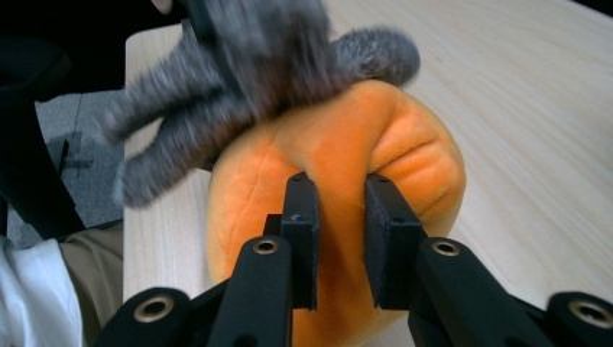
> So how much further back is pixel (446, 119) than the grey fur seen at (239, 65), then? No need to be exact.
200 mm
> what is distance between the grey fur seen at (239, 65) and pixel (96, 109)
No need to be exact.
1601 mm
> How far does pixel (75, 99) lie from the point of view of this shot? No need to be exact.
1440 mm
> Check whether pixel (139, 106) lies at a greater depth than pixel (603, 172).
no
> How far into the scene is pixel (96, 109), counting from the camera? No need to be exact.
1385 mm
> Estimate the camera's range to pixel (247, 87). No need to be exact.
100 mm
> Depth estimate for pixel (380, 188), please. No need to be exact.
88 mm
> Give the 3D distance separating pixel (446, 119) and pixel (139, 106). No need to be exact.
265 mm
